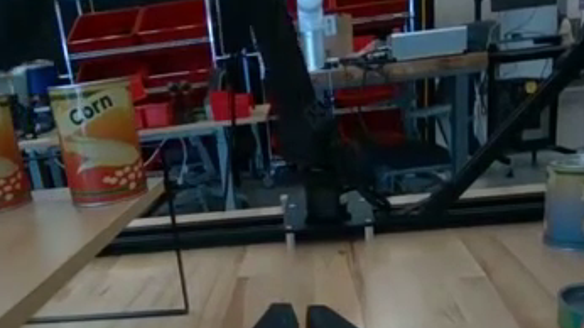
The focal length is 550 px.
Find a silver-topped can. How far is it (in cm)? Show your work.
Position in the image: (581, 173)
Opposite edges: (575, 249), (582, 155)
Span in pixels = √((582 - 575)² + (249 - 155)²) = 94 px
True span ≈ 10.9 cm
Distance = focal length × true span / span in pixels = 550 × 10.9 / 94 = 63.8 cm
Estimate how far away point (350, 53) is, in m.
2.82
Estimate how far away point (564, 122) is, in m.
4.66
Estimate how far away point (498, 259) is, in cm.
63.3
